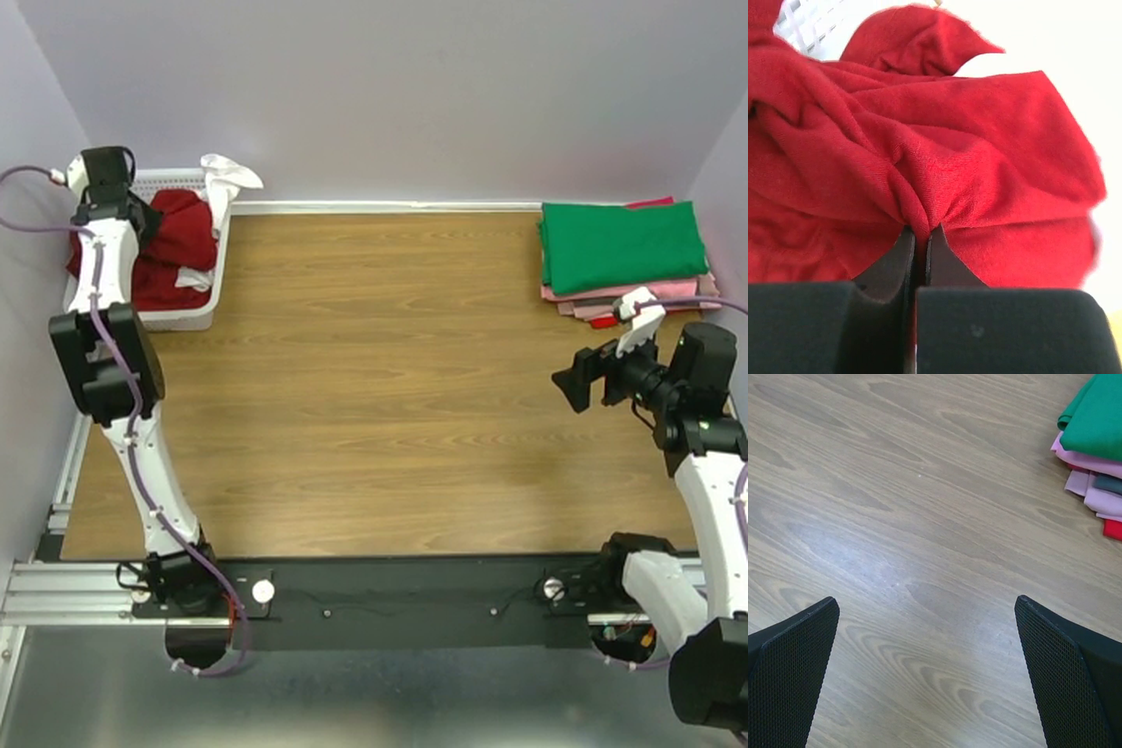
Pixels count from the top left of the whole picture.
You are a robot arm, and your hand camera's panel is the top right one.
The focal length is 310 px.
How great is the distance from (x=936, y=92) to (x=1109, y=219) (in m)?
0.127

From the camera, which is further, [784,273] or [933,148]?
[784,273]

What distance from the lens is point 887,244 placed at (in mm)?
145

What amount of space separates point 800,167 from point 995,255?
0.103 metres

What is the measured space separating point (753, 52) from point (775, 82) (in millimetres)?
19

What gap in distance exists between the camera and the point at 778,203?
6.42 inches

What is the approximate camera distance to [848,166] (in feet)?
0.453

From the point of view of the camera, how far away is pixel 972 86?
0.170m

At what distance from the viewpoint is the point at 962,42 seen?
212mm

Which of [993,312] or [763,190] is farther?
[763,190]

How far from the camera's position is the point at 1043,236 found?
16.4 cm

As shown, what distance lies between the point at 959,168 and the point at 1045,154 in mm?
59

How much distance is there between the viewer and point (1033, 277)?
0.159m

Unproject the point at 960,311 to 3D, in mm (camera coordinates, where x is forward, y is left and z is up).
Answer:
(32, -3, -13)

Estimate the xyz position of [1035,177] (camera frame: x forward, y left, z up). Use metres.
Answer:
(0.169, -0.056, 0.005)

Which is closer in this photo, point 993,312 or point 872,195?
point 993,312

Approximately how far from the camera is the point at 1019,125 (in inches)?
6.68
